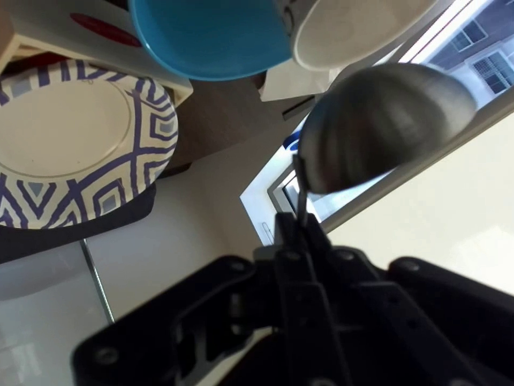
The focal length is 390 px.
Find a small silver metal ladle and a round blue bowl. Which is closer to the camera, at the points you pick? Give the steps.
Small silver metal ladle: pixel (387, 128), depth ≈ 12.8 cm
Round blue bowl: pixel (214, 37), depth ≈ 27.9 cm
Comparison: 12.8 < 27.9
Closer: small silver metal ladle
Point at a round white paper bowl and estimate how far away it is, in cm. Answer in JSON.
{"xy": [145, 160], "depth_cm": 30.2}
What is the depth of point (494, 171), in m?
0.751
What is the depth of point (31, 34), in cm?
19.2
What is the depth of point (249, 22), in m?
0.289
